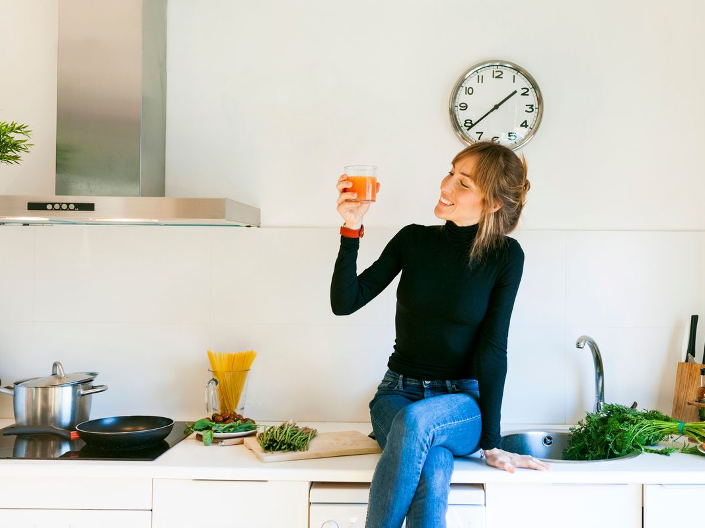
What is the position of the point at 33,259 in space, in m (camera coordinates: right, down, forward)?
(-1.25, -0.02, 2.49)

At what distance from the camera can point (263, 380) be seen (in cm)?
245

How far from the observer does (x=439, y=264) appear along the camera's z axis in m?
2.00

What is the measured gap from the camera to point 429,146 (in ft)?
8.00

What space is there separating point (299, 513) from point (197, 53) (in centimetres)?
177

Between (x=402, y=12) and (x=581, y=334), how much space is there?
1.44 metres

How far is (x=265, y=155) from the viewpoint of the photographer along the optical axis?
2.48 metres

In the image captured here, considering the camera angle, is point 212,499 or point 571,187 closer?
point 212,499

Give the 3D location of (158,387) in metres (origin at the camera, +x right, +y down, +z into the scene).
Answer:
(-0.76, 0.48, 2.46)

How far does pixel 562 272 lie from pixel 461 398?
32.3 inches

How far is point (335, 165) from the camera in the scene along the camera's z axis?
2461 mm

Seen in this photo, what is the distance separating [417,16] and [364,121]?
47 cm

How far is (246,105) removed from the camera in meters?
2.49

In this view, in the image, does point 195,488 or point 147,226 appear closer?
point 195,488

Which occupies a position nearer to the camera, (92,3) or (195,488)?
(195,488)

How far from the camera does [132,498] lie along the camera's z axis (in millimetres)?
1804

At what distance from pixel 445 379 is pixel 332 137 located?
1.06 meters

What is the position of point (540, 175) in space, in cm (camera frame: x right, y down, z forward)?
(73, -34, 242)

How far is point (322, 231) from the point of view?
244 cm

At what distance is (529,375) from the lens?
7.88 feet

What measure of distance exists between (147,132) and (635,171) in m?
1.86
